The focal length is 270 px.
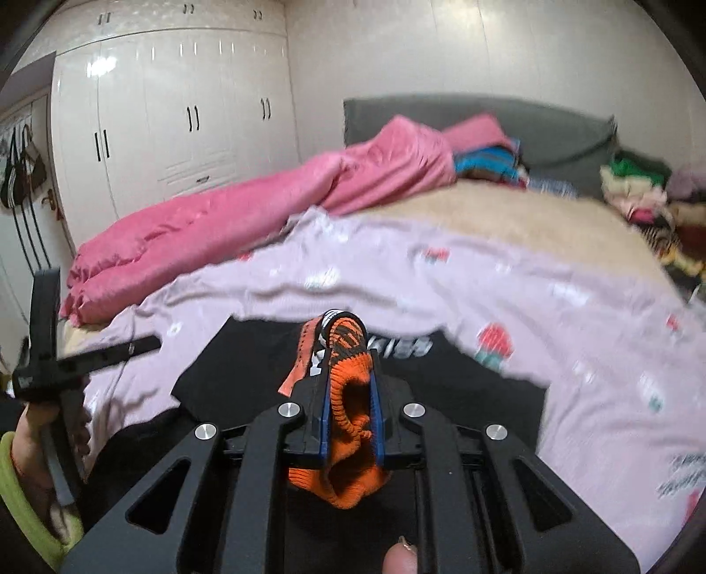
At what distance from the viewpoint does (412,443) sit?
0.07 m

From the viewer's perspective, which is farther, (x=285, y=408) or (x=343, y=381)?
(x=343, y=381)

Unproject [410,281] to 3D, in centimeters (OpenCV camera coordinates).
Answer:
(10.4, -1.6, 46.8)

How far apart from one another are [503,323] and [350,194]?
710mm

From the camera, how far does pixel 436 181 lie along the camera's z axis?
3.805ft

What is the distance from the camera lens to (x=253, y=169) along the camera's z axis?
2.28m

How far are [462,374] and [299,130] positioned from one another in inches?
116.69

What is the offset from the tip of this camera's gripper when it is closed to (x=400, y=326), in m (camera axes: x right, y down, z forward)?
(0.067, 0.012, 0.236)

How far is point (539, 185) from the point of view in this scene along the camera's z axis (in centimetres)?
127.9

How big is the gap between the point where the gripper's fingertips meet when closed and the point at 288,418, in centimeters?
6.1

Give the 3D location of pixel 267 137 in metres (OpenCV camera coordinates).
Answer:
(-0.826, -1.508, 2.277)

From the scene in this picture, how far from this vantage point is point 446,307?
1.283 ft

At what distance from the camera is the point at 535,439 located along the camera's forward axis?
186mm

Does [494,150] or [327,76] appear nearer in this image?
[494,150]

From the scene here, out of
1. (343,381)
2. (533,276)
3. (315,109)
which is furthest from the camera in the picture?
(315,109)

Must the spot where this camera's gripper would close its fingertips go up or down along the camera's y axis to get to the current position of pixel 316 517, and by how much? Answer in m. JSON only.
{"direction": "down", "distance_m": 0.148}

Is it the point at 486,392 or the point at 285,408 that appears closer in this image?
the point at 285,408

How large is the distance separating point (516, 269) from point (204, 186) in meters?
2.28

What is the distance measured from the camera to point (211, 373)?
0.29 meters

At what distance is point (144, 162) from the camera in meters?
1.38

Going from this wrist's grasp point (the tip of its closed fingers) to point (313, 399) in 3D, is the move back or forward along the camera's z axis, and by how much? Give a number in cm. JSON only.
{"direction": "back", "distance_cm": 4.6}

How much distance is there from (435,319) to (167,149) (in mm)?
2204

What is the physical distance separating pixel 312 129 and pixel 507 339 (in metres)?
2.80

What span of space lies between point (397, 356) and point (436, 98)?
205.9 cm

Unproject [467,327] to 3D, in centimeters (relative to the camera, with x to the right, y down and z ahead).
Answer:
(16.3, 5.2, 35.1)

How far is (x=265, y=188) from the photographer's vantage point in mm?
754

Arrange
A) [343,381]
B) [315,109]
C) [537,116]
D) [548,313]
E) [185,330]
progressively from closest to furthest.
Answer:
[343,381]
[548,313]
[185,330]
[537,116]
[315,109]
